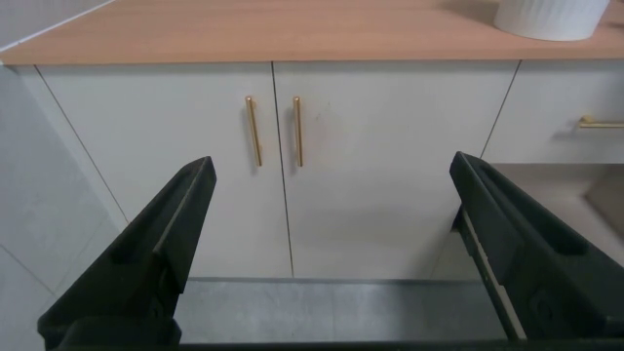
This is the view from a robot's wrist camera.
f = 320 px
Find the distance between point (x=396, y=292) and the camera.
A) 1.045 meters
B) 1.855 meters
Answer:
A)
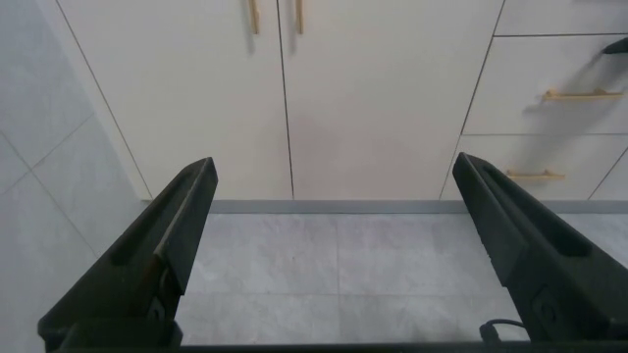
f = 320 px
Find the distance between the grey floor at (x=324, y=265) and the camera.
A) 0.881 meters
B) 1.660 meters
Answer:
A)
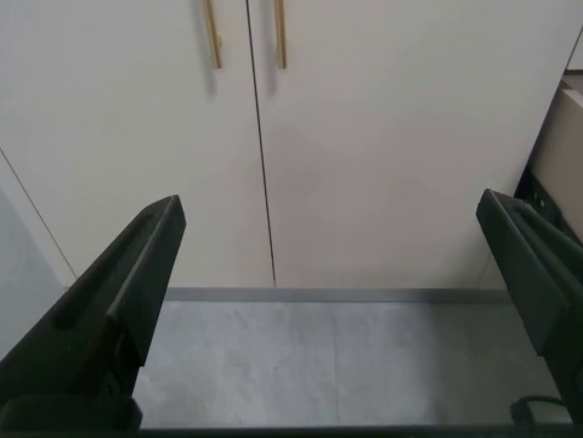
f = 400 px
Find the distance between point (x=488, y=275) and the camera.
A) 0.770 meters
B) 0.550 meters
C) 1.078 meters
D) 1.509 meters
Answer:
A)
